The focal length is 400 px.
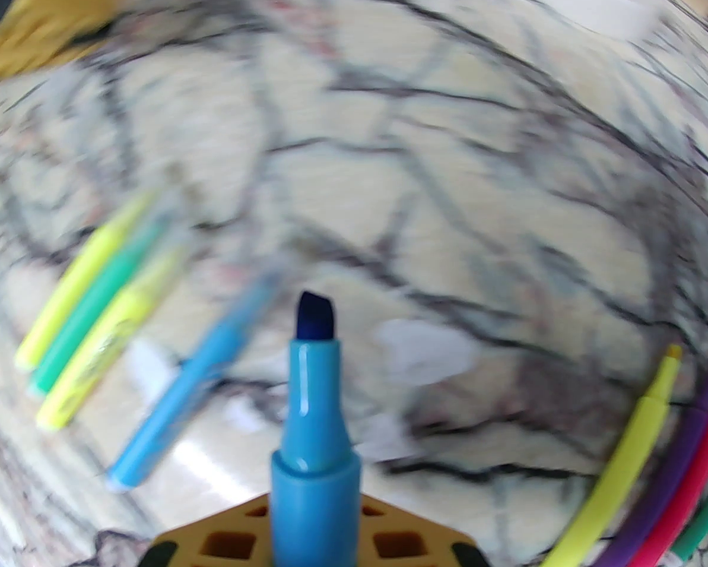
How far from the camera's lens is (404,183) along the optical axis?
15.5 cm

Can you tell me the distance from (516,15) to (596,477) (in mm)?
229

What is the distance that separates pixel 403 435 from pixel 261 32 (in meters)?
0.21

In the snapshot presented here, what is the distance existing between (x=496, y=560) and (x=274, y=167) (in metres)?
0.19

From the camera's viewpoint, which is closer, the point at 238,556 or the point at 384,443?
the point at 238,556

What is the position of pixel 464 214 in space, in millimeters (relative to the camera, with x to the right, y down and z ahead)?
(43, -27, 151)

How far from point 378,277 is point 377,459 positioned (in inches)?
2.70

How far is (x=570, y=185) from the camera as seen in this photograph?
14.7 centimetres

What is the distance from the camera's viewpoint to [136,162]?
0.570 ft

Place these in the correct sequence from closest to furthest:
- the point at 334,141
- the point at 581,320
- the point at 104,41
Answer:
the point at 104,41
the point at 581,320
the point at 334,141

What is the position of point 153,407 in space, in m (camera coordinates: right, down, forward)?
(-0.080, 0.050, 0.140)

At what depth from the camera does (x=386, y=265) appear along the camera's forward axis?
15.1 cm

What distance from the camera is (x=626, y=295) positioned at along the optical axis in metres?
0.14

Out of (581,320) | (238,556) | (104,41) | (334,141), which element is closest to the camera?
(238,556)

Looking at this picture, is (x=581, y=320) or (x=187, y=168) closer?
(x=581, y=320)

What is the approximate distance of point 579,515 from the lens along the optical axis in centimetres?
12.2

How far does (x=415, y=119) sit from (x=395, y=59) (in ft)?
0.12

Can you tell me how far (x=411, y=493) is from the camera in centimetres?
13.5

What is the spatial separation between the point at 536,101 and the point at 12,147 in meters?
0.34

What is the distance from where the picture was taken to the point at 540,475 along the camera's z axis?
5.12 inches

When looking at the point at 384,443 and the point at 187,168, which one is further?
the point at 187,168

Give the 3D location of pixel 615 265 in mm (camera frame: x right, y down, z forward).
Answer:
(111, -7, 140)

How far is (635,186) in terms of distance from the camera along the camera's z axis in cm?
14.3
